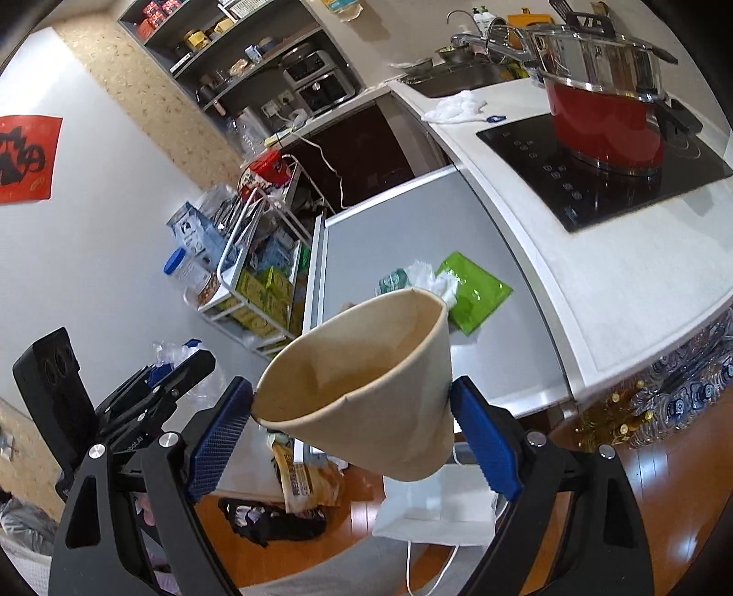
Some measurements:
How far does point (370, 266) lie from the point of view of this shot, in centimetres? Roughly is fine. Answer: 53cm
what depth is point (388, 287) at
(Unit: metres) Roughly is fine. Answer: 0.43m
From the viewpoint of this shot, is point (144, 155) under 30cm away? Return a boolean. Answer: false
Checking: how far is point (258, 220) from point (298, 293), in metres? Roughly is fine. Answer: 0.32m
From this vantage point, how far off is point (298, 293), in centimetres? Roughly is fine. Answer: 108cm
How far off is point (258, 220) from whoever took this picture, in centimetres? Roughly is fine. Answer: 94cm
